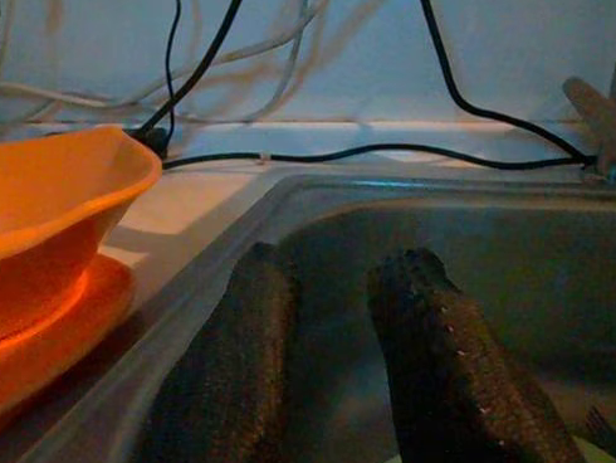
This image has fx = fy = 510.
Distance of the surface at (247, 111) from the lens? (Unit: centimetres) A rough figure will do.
about 51 cm

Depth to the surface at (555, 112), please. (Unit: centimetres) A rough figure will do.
about 44 cm

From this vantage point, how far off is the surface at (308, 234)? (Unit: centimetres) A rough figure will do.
about 36 cm

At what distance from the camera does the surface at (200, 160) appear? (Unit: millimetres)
about 487 mm

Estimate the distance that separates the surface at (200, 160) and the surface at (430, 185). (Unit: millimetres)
about 222 mm

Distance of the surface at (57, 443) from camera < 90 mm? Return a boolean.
false

